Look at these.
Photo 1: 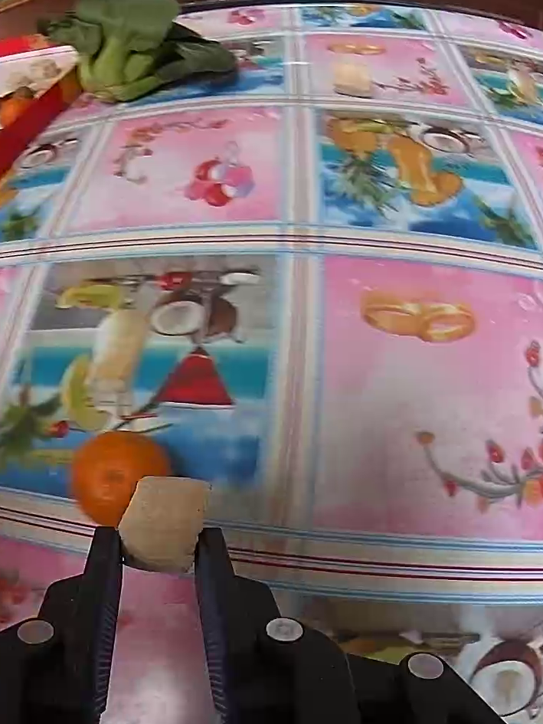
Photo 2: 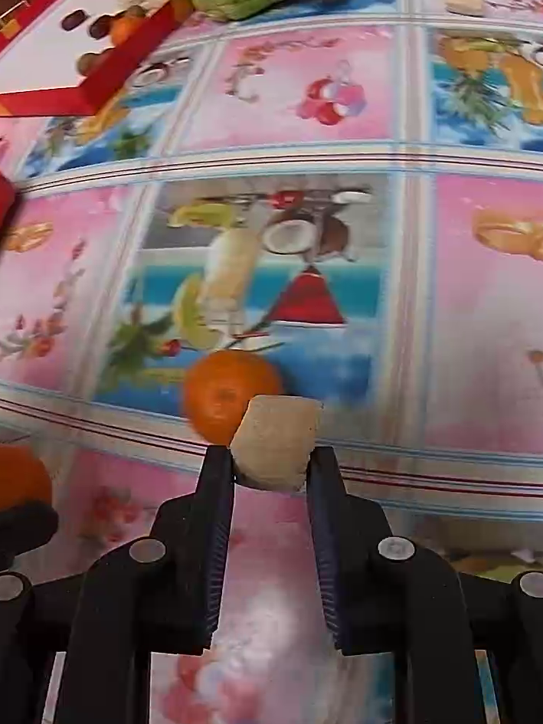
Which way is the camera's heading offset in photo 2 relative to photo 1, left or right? Left.
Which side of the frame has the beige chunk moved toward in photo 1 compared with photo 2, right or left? Left.
